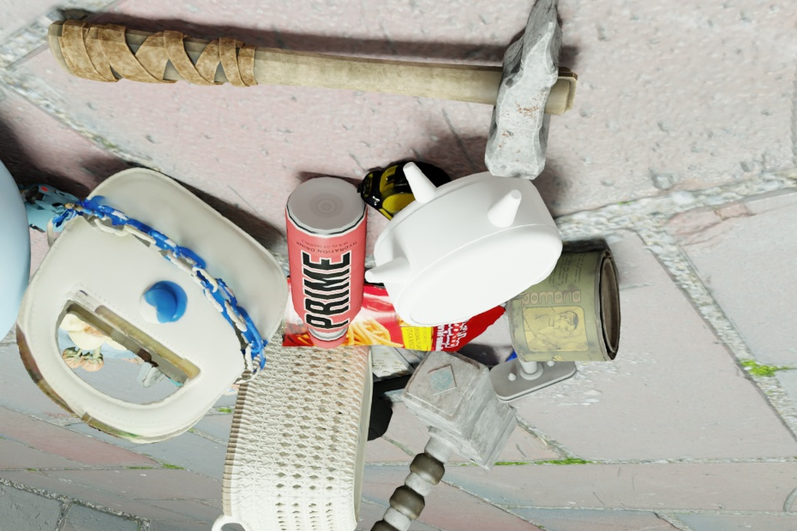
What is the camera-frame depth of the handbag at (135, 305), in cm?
63.2
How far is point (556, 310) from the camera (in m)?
0.610
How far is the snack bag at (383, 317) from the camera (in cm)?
78.1
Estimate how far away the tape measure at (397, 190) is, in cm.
58.6
